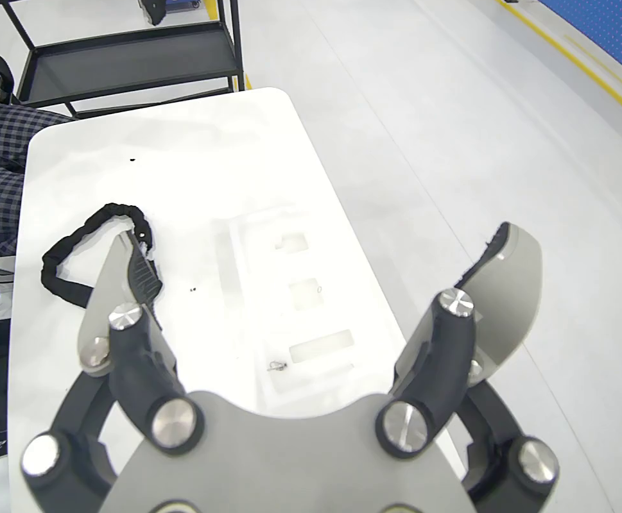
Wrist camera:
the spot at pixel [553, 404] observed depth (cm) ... 109.9
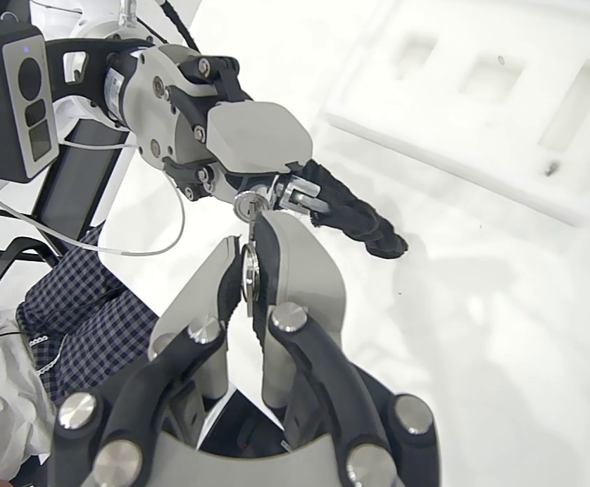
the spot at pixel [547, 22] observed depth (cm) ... 35.2
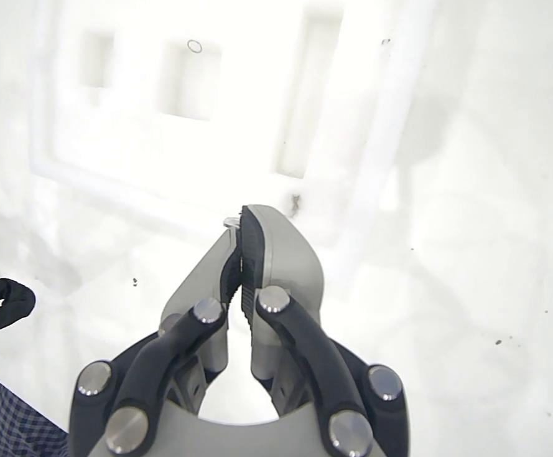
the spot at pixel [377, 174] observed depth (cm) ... 17.8
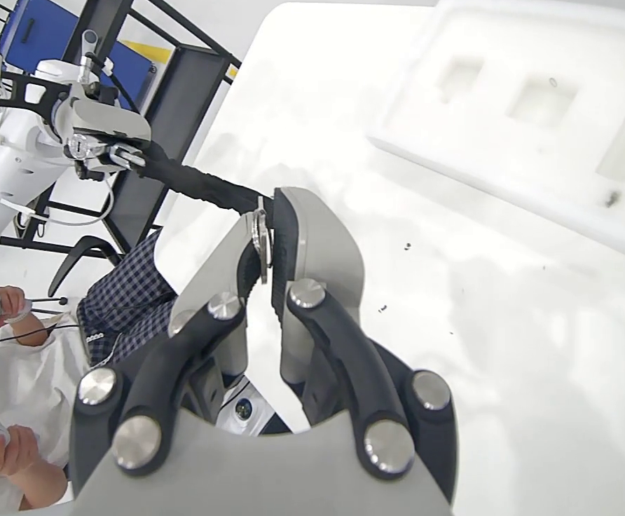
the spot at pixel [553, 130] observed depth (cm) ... 33.4
